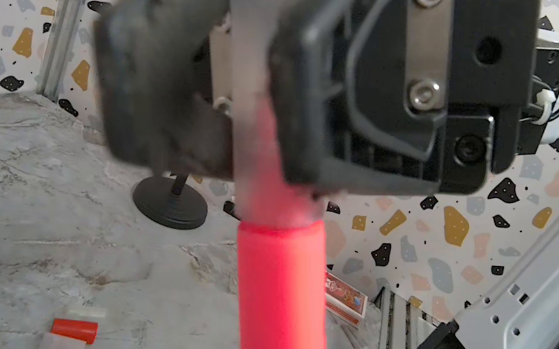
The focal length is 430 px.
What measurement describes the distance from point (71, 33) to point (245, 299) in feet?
2.868

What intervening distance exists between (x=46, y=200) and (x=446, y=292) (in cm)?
62.2

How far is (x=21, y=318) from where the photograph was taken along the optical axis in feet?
1.345

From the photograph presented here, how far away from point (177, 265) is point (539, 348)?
1.331 ft

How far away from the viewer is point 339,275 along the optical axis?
769 mm

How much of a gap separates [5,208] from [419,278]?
2.010 feet

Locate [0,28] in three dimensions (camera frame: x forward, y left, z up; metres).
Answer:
(0.697, 0.454, 0.225)

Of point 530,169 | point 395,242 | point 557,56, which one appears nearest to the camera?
point 557,56

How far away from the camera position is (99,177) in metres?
0.654

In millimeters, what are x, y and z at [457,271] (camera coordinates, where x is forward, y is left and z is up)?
(714, -295, -148)

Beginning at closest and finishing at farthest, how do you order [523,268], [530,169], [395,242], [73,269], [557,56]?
[557,56]
[523,268]
[73,269]
[530,169]
[395,242]

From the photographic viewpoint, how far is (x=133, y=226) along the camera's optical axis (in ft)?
1.947

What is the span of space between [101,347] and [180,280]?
0.446ft

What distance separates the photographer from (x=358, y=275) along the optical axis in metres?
0.759

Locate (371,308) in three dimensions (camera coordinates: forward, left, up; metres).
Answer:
(0.683, -0.145, -0.194)

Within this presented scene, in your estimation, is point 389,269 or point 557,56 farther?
point 389,269

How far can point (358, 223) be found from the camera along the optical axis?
73.7cm

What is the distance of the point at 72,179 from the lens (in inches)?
24.33

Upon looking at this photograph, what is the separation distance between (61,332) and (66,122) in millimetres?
440

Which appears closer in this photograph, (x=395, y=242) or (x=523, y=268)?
(x=523, y=268)

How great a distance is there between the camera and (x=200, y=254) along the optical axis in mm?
611

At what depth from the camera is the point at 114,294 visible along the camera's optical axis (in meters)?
0.482
